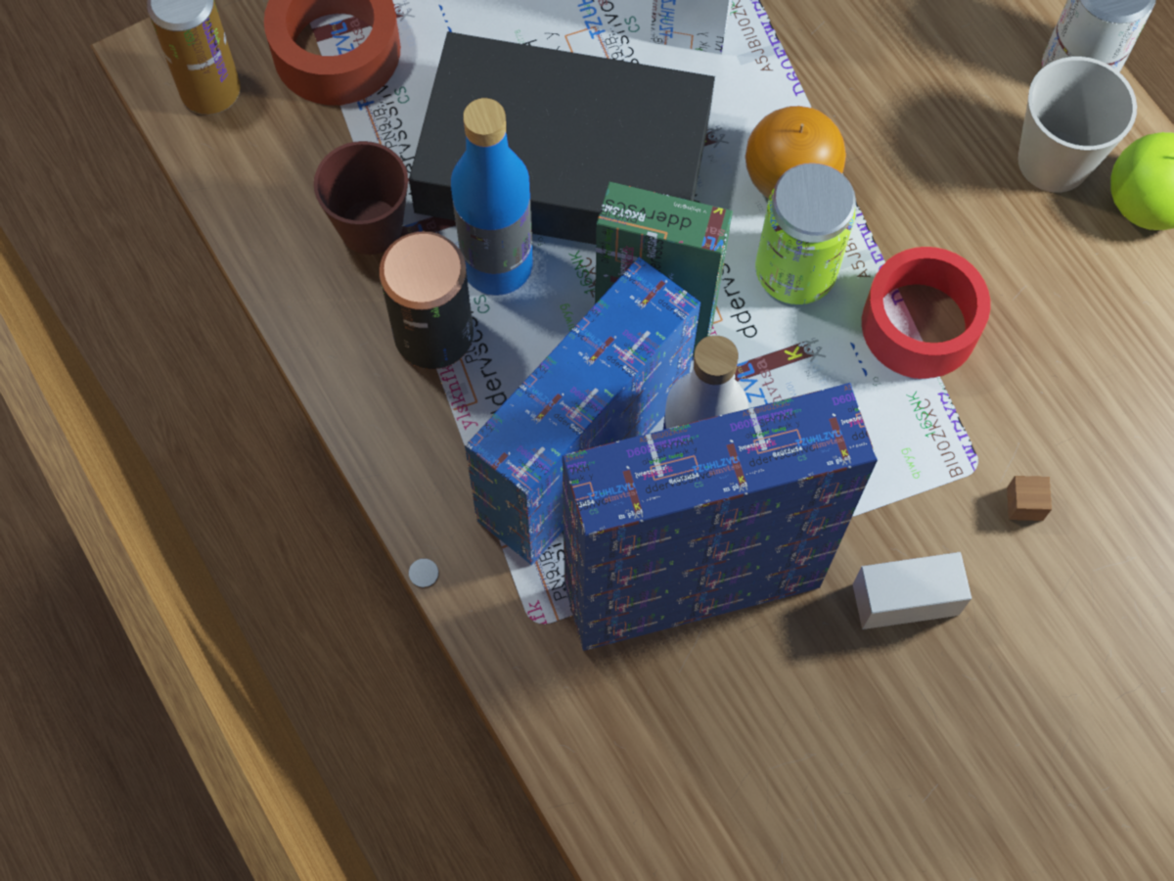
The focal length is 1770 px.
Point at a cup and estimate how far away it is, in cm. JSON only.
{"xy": [1074, 116], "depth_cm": 151.4}
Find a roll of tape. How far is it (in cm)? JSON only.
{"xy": [337, 70], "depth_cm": 150.0}
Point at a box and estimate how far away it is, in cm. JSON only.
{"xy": [710, 514], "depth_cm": 113.2}
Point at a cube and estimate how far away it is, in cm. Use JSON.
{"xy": [1029, 498], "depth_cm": 138.7}
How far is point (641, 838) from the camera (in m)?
1.316
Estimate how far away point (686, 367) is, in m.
1.391
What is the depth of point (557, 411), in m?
1.260
